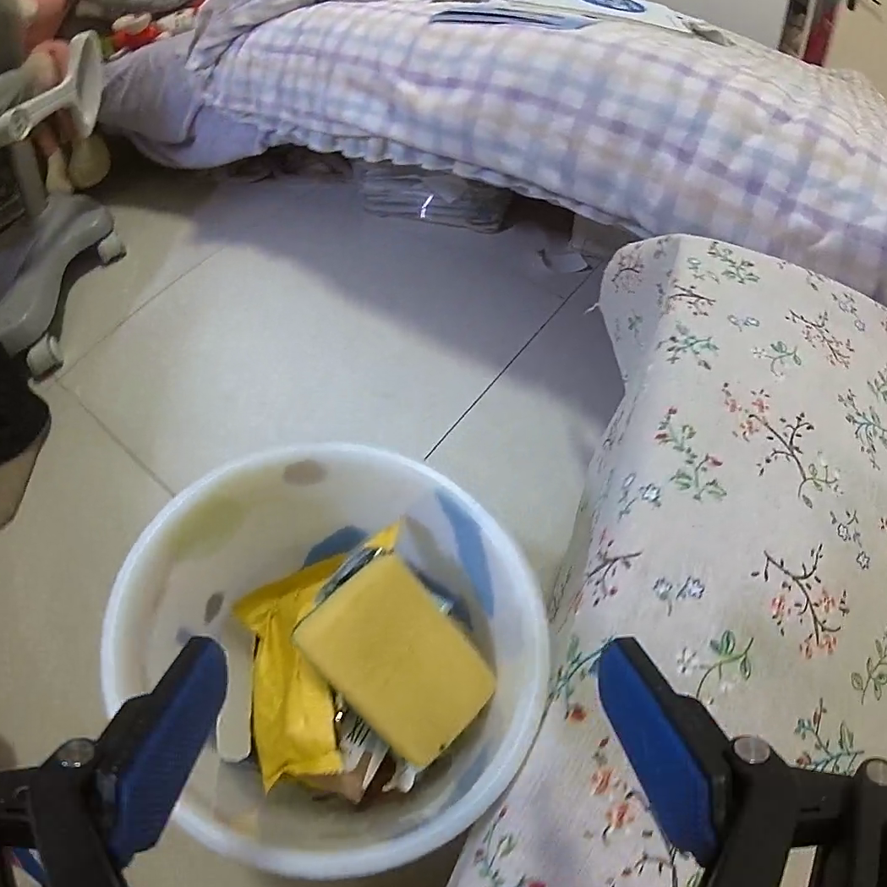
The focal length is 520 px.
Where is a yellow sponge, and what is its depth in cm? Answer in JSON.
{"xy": [406, 667], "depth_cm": 22.4}
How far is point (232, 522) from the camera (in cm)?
24.6
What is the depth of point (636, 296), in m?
0.40
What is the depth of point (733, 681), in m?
0.17
